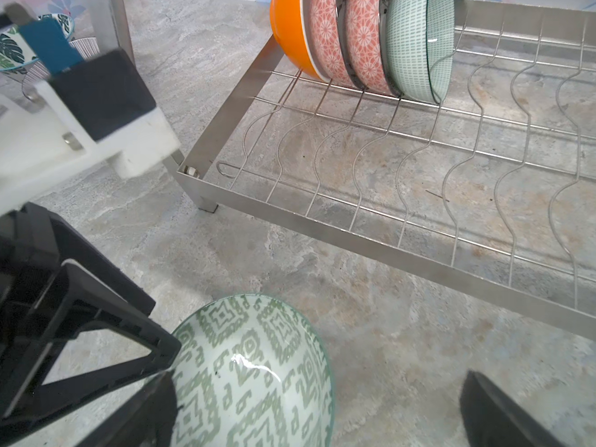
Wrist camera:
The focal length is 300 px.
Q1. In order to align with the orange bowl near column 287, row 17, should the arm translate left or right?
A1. Left.

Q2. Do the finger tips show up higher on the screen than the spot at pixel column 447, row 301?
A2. No.

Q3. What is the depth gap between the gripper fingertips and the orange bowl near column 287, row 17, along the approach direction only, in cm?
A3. 26cm.

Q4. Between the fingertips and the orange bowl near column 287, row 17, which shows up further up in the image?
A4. The orange bowl near column 287, row 17.

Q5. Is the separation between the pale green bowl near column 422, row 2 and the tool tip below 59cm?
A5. Yes.

